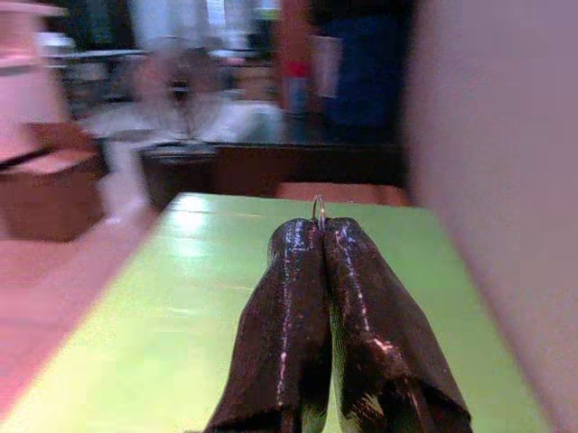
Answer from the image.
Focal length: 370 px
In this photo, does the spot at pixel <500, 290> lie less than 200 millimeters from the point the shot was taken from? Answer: no
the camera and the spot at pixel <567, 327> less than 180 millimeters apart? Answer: no
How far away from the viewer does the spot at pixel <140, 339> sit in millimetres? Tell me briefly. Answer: Somewhere near 373 millimeters.
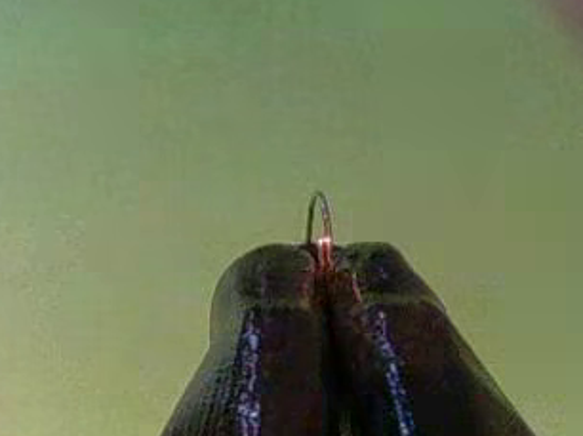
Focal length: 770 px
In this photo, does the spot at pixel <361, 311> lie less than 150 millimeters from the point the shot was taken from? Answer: yes
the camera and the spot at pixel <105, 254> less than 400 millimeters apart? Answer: yes
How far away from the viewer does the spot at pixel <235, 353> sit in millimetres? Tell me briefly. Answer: Somewhere near 67 millimeters.
